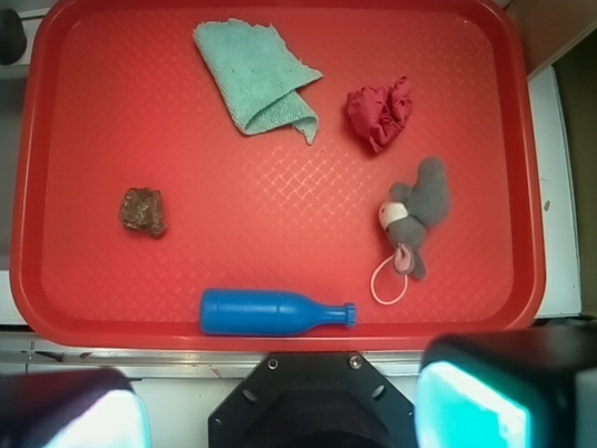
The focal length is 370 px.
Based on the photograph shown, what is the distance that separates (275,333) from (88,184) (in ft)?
0.627

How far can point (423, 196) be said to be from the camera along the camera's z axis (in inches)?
10.23

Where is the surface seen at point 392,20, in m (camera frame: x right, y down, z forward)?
(0.082, -0.177, 0.321)

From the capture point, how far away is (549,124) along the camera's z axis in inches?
12.58

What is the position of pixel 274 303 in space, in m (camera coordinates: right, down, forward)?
(-0.017, 0.056, 0.258)

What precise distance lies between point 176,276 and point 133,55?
19.2 centimetres

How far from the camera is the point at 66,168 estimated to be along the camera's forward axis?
0.288 metres

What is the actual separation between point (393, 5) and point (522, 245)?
232mm

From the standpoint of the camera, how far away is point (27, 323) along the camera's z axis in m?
0.273

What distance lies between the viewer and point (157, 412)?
26.7 centimetres

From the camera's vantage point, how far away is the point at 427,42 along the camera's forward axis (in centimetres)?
32.0

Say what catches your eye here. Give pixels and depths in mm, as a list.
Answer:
- rock (144, 213): 257 mm
- tray (280, 169): 297 mm
- red wrinkly ball (380, 114): 276 mm
- grey plush mouse (416, 217): 265 mm
- blue bottle (275, 311): 256 mm
- teal cloth (257, 77): 296 mm

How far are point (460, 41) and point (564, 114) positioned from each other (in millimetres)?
113

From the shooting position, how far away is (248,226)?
0.289 metres

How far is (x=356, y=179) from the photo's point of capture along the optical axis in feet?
0.982
